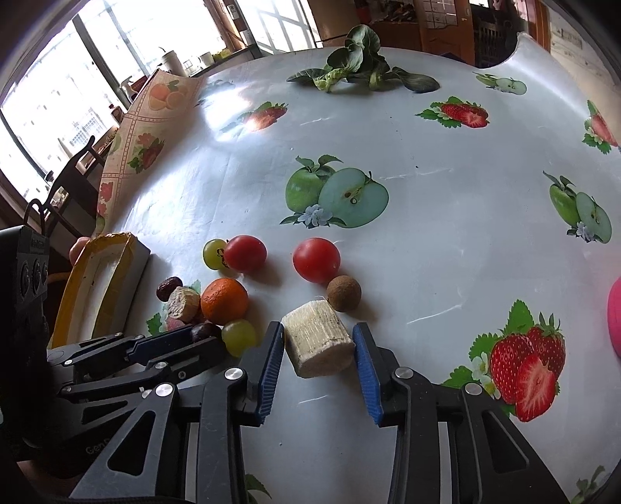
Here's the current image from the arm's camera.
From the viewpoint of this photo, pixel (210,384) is 7.1 cm away.
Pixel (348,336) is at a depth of 11.0 cm.
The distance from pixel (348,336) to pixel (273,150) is 21.4 cm.
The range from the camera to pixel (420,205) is 16.9 cm.
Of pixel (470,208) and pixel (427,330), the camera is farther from pixel (470,208).
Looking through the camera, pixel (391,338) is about 13.1 cm away.
